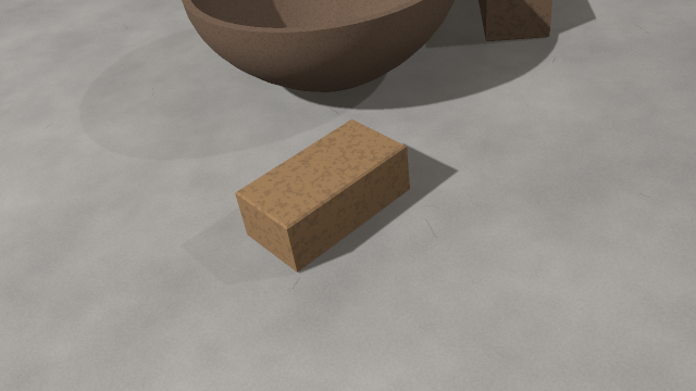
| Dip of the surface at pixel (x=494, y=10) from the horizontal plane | 90° |
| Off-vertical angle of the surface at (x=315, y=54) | 16° |
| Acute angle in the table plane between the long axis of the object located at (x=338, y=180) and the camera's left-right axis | 43° |
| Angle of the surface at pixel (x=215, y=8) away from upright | 26° |
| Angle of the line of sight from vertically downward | 50° |
